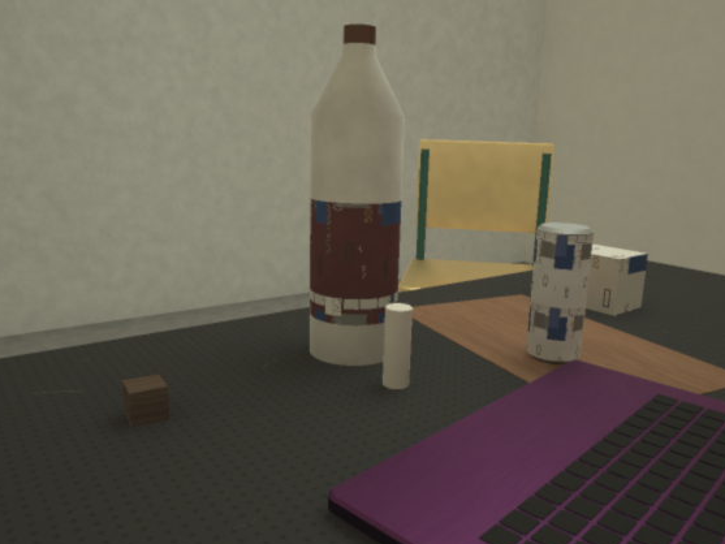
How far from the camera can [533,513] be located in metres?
0.34

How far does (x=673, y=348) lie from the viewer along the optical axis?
2.146ft

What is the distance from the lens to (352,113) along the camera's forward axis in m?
0.53

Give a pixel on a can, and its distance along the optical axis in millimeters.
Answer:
[559,292], 577 millimeters

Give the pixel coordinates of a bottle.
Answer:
(354, 206)

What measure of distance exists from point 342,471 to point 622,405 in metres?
0.23

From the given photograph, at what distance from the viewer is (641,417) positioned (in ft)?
1.50

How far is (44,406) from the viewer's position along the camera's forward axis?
0.49 m

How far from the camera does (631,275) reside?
778 mm

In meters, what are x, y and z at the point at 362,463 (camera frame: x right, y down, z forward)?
(0.000, 0.129, 0.410)

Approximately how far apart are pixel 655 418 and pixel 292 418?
10.86 inches

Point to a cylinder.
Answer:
[397, 345]

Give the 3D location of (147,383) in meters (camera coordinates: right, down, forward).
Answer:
(-0.162, 0.084, 0.467)

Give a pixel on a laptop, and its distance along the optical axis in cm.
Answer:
(652,525), 32.7 cm

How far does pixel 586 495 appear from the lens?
13.93 inches

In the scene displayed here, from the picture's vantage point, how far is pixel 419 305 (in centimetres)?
79.8
